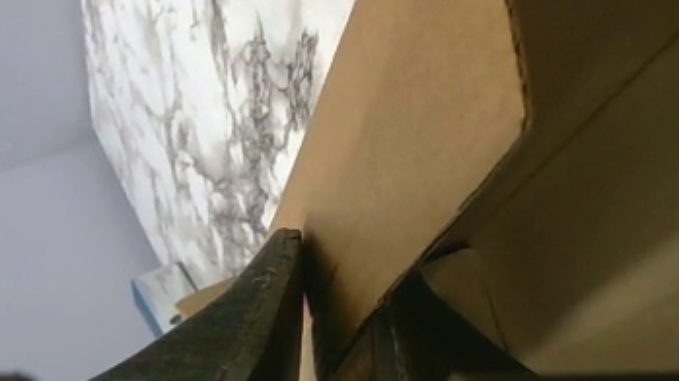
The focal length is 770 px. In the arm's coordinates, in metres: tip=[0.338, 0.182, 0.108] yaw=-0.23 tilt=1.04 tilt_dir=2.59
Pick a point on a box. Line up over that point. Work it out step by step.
Box: at (660, 63)
Where the gripper would land: (648, 120)
Error right in the image ≈ -0.001 m
Error up in the image ≈ 0.015 m
Image right, in the arm's axes = (cos(yaw), sin(yaw)) = (cos(-0.23), sin(-0.23)) = (0.974, -0.228)
Image up, in the arm's axes = (-sin(yaw), cos(yaw)) = (0.228, 0.974)
Move = error right * image right + error up * image up = -0.001 * (0.974, -0.228) + 0.015 * (0.228, 0.974) = (0.002, 0.015) m
Target = tip + move = (0.338, 0.182) + (0.002, 0.015) = (0.340, 0.197) m
Distance to move = sqrt(0.002^2 + 0.015^2) = 0.015 m
Lined up before the move (within 0.02 m)? 0.015 < 0.02, so yes
